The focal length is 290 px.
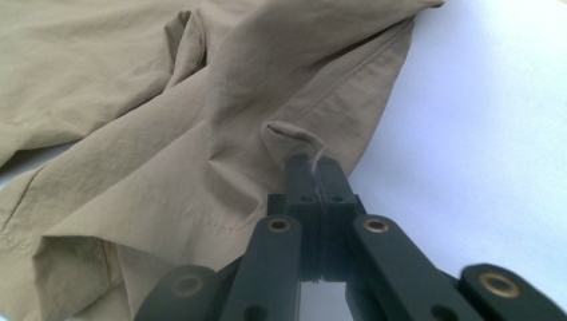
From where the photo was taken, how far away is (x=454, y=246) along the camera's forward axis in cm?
14.3

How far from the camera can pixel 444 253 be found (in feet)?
0.46

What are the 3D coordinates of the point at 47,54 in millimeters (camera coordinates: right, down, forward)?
(-160, -72, 196)

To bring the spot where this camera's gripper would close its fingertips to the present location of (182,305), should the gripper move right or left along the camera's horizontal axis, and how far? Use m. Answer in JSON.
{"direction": "left", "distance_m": 0.027}

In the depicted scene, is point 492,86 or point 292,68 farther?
point 492,86

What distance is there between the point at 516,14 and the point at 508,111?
0.15m

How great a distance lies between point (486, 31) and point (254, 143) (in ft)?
0.83

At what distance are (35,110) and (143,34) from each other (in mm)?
90

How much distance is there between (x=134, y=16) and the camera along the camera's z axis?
0.23 meters

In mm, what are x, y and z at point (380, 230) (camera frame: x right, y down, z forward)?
(23, 17, 68)

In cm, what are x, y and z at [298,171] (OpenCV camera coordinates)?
(0.5, 0.4, 9.7)

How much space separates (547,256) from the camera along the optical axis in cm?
14.3

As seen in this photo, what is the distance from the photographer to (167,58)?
19.7 centimetres

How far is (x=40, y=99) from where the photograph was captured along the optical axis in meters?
0.17

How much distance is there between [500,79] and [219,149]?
22.2 cm

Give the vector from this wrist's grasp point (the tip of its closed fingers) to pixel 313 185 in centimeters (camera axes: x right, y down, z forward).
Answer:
(0.1, 0.1, -2.3)

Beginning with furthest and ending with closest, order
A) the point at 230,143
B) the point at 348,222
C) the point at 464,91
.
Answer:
the point at 464,91 > the point at 230,143 > the point at 348,222

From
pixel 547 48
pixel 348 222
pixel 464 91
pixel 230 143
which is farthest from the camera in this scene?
pixel 547 48

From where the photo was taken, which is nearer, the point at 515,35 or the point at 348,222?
the point at 348,222

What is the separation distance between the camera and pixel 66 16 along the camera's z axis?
223 mm

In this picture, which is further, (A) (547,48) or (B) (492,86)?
(A) (547,48)

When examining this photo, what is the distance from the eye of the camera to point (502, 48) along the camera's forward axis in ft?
0.80

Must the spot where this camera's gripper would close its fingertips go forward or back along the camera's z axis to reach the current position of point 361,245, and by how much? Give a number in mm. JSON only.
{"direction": "back", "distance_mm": 48}

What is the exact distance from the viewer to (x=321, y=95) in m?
0.14

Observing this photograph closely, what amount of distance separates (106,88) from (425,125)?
0.20 meters

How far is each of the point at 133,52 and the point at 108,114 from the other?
0.195ft

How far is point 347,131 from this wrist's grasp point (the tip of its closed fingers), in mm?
45
